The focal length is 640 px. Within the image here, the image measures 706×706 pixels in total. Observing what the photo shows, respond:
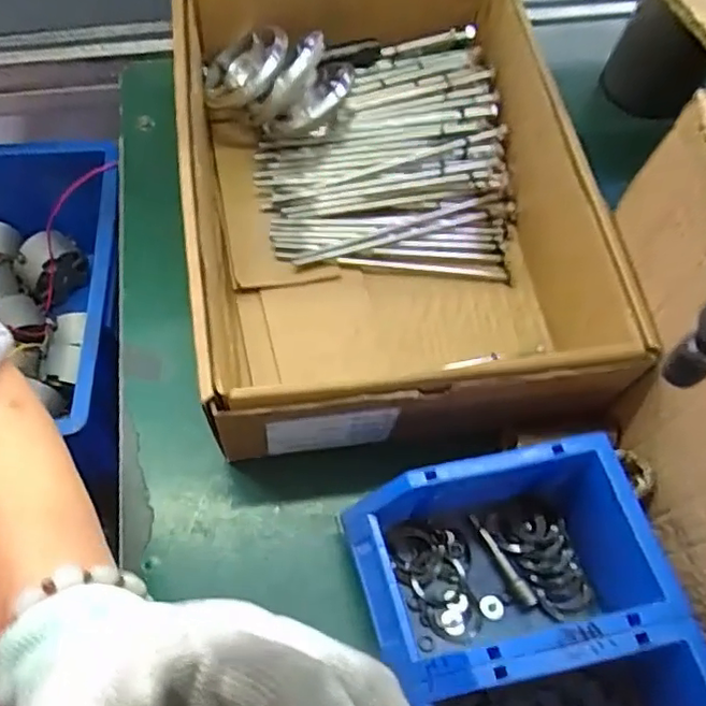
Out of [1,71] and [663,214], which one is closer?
[663,214]

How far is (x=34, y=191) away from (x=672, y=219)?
66.0cm

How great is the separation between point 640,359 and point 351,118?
301 mm

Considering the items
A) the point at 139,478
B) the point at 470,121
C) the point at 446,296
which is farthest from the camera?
the point at 470,121

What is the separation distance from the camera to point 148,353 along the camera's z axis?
46.2 centimetres

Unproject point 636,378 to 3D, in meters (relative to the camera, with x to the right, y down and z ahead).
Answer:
(0.169, 0.019, 0.420)

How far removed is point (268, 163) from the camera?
0.535 m

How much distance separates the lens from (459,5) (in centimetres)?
58.0

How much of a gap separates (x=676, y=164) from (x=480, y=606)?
0.899 feet

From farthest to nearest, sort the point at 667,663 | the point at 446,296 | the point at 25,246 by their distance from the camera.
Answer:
the point at 25,246, the point at 446,296, the point at 667,663

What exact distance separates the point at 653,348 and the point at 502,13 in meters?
0.332

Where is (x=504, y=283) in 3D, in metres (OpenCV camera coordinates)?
(0.110, -0.049, 0.516)

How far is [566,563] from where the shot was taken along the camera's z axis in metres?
0.417

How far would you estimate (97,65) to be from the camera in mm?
633

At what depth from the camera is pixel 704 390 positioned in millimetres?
366

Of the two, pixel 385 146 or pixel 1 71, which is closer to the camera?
pixel 385 146

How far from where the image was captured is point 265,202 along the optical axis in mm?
526

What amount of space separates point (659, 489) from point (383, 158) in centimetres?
31.8

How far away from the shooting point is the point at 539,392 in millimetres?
403

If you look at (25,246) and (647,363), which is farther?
(25,246)

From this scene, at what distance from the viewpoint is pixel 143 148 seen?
58.6 centimetres

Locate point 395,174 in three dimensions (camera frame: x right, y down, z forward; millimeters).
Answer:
(30, -138, 540)

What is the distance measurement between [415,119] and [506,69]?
0.086 m
